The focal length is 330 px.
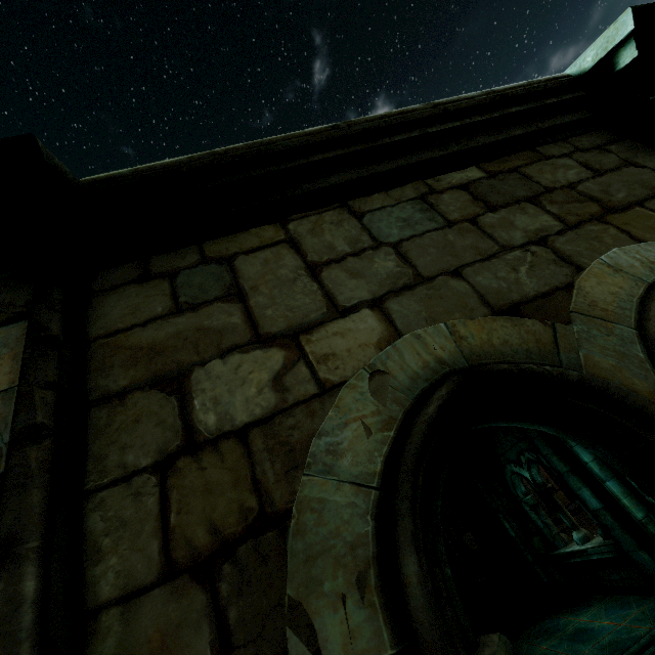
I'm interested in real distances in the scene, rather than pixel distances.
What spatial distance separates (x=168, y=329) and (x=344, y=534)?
976 millimetres

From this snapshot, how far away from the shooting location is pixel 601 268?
142 cm

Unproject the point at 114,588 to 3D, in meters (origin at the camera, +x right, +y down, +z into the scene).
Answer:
(-0.52, 0.64, 0.80)

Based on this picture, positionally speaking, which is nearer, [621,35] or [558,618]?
[621,35]

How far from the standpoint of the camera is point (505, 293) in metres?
1.36

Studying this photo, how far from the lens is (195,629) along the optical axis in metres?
0.74

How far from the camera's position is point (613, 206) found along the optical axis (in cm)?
171

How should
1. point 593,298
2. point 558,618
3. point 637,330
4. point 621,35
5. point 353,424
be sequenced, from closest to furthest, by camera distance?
point 353,424 < point 637,330 < point 593,298 < point 621,35 < point 558,618

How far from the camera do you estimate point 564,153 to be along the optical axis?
2092mm

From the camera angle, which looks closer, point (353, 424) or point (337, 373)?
point (353, 424)

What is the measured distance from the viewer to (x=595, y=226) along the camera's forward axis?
1617 millimetres

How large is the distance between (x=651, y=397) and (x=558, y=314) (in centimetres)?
38

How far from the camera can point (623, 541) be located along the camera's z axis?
559 cm

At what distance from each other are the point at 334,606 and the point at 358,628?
0.22ft

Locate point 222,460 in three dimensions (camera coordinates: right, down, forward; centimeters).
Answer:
(-31, 40, 98)

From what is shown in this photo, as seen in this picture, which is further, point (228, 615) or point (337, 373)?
point (337, 373)

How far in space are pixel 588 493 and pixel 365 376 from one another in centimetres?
721

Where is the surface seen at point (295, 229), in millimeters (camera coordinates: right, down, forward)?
(-167, -506, 1696)

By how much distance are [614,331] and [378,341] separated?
869 millimetres

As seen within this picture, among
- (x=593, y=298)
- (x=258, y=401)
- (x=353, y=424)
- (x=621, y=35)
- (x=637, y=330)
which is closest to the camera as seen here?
(x=353, y=424)

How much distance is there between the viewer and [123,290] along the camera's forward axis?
1.46 m

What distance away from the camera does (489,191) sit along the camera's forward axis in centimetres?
185

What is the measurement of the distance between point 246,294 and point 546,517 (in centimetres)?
1039
